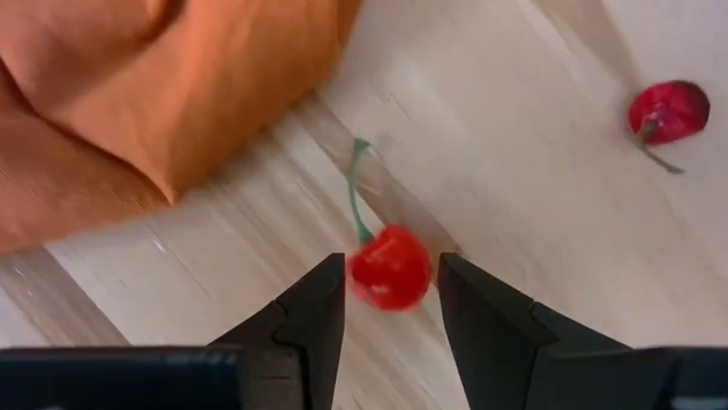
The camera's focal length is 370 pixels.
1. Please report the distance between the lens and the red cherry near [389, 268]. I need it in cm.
11.1 cm
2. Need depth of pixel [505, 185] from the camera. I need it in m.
0.136 m
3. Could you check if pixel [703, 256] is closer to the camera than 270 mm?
yes
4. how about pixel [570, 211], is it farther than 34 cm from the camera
no
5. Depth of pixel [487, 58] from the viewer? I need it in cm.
13.7 cm
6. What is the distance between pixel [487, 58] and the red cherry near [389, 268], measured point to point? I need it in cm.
8.6 cm
